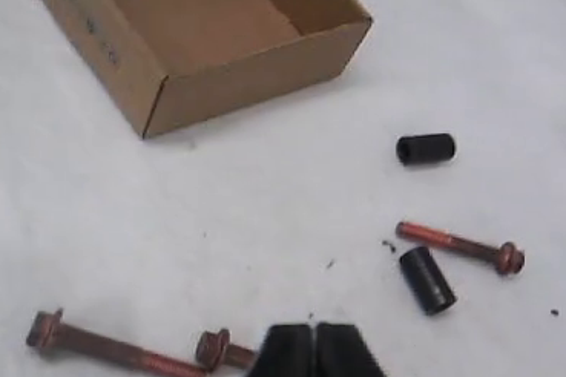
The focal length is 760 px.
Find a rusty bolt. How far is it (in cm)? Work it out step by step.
Location: (215, 348)
Endpoints: (194, 352), (243, 347)
Span in pixels = √((243 − 194)² + (352 − 347)²) = 49 px
True span ≈ 2.1 cm
Distance from the camera = focal length × true span / span in pixels = 760 × 2.1 / 49 = 32.6 cm
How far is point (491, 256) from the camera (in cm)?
42.1
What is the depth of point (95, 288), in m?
0.328
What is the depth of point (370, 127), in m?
0.460
